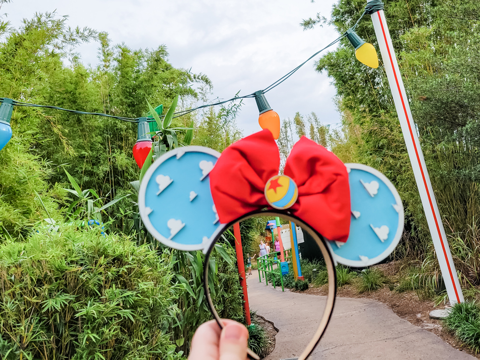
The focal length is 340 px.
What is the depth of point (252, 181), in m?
0.460
